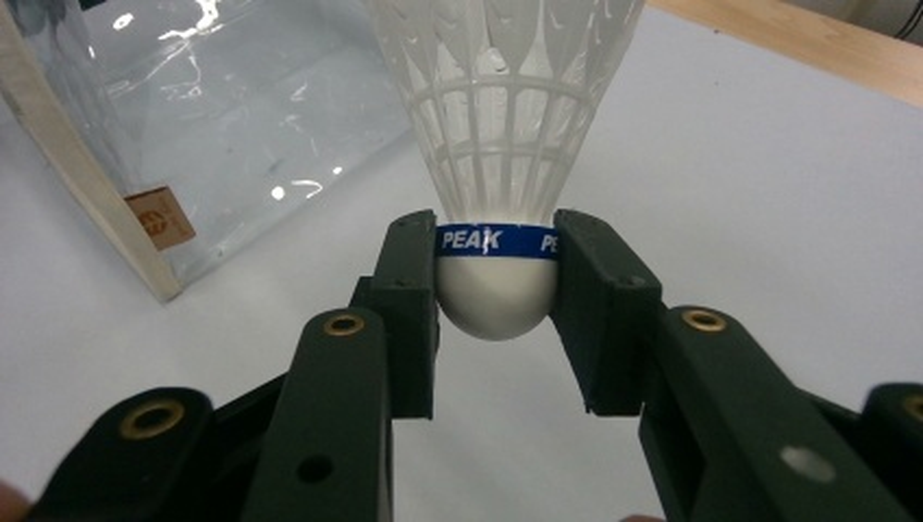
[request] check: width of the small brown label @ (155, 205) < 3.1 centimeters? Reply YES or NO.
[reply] YES
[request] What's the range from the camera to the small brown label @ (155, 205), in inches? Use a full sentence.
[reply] Relative to the camera, the small brown label @ (155, 205) sits at a depth of 8.0 inches.
